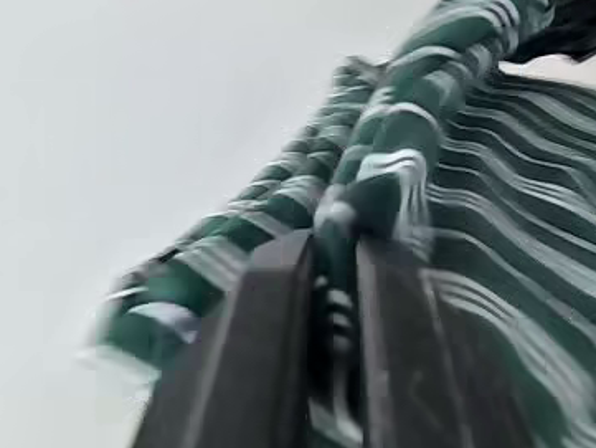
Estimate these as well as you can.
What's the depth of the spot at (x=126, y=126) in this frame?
Depth: 20.8 cm.

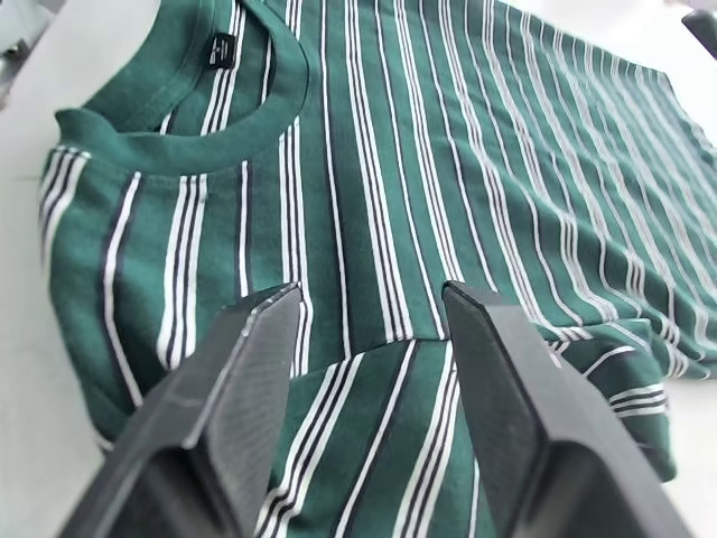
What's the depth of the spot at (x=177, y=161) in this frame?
Depth: 14.6 cm.

